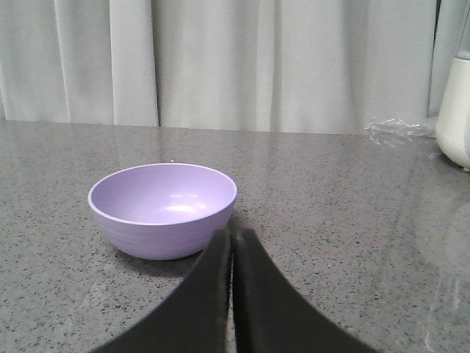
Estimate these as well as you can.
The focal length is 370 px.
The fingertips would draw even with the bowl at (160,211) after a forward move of 0.237m.
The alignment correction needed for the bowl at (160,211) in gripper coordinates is 0.074m left and 0.110m down.
